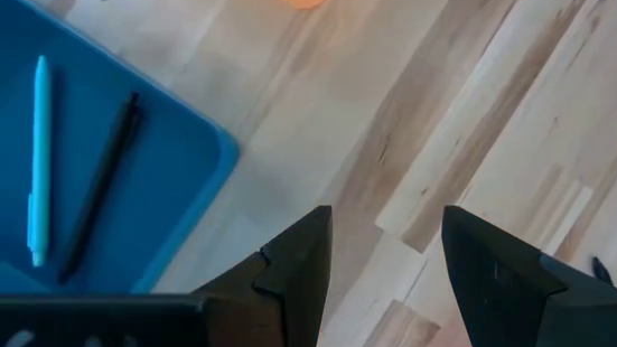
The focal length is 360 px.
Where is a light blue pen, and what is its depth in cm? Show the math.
Location: (40, 158)
Edges: (37, 267), (43, 56)
Apparent size = √((43 - 37)² + (267 - 56)²) = 211 px
Actual size ≈ 14.7 cm
Distance = focal length × actual size / apparent size = 360 × 14.7 / 211 = 25.1 cm
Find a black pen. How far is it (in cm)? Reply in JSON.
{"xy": [101, 185], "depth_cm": 25.6}
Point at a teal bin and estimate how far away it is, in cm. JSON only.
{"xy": [168, 180], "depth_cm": 26.3}
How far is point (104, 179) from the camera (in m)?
0.257
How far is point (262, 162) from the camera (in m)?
0.268
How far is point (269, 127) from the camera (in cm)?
26.8
